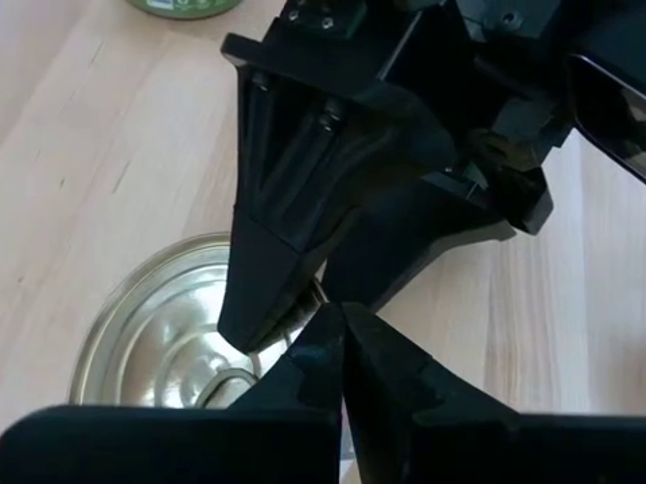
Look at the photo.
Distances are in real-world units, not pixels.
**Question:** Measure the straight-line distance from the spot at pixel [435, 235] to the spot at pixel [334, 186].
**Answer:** Around 6.4 centimetres

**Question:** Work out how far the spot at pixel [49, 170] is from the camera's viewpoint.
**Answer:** Around 18.6 centimetres

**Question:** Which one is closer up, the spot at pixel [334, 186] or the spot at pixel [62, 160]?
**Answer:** The spot at pixel [334, 186]

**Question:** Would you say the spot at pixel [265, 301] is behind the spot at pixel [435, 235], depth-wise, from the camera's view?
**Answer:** No

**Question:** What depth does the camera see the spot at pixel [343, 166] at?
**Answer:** Around 9.9 centimetres

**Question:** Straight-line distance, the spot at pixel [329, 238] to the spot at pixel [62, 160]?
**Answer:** Around 14.9 centimetres

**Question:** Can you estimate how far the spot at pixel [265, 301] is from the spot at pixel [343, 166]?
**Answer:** Around 4.1 centimetres

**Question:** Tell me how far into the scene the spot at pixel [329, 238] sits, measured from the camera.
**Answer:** Around 10.9 centimetres

